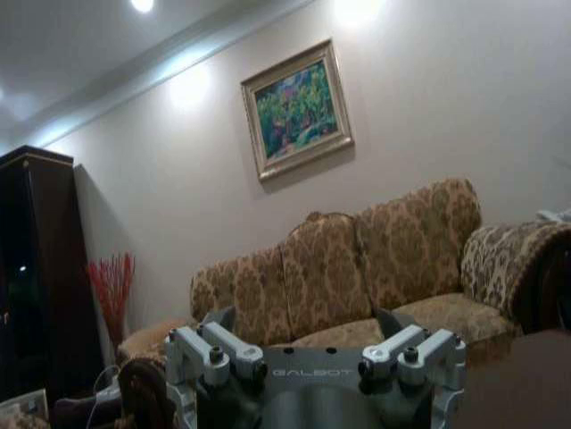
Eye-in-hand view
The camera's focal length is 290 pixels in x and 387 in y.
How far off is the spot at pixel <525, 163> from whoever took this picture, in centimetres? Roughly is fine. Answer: 198
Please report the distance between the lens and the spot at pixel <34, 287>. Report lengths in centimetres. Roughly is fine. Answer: 233
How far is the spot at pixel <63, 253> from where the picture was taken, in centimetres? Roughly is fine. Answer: 252
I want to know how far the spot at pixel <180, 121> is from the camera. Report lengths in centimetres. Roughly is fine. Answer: 257
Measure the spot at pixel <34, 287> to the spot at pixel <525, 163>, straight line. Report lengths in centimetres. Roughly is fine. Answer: 378
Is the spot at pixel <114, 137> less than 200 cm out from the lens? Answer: No.
